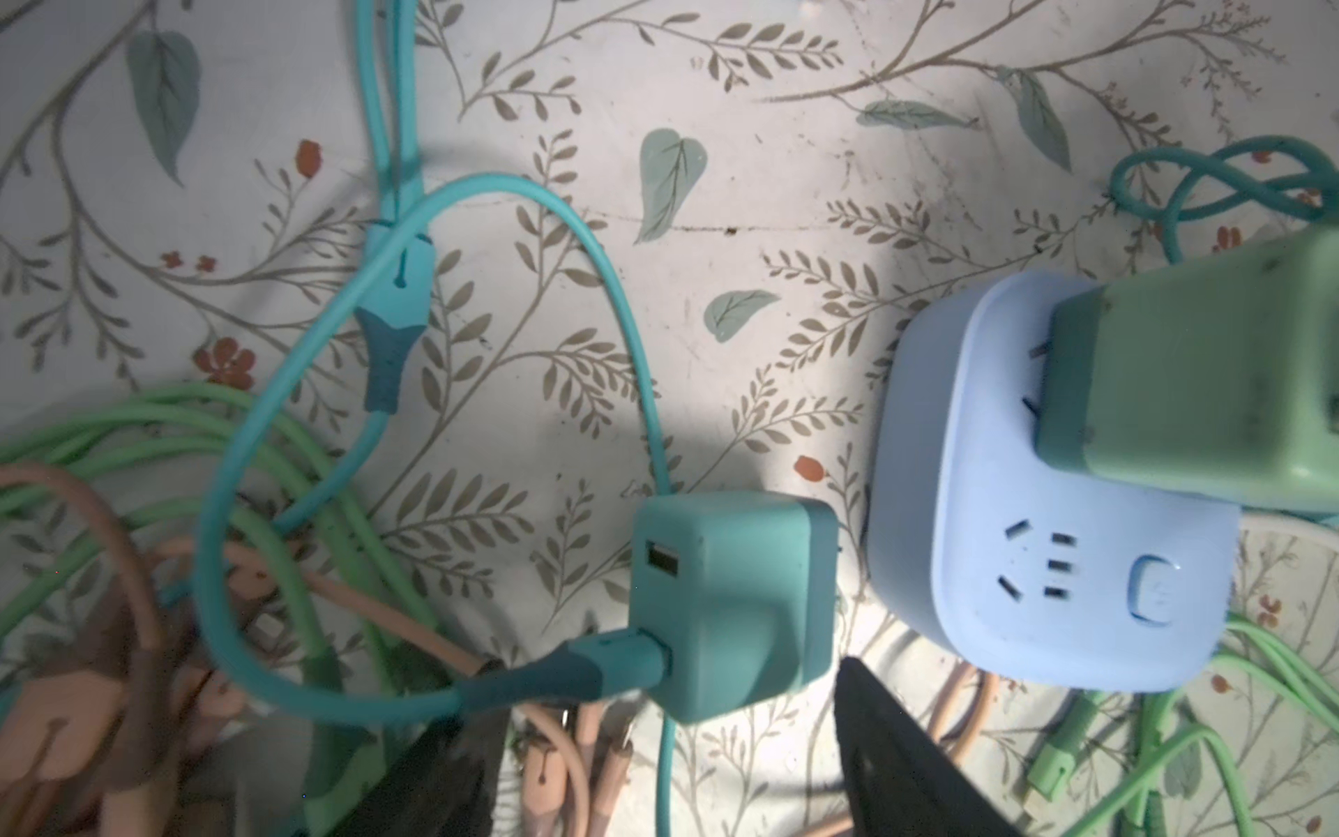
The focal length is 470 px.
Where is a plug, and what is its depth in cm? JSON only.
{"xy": [392, 309], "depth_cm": 10.6}
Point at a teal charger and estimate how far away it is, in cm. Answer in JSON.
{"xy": [732, 600], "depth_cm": 9.2}
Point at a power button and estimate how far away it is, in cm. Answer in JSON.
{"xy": [1155, 570], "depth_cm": 12.3}
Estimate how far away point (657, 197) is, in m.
0.13
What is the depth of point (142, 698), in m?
0.09
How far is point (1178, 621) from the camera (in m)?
0.13
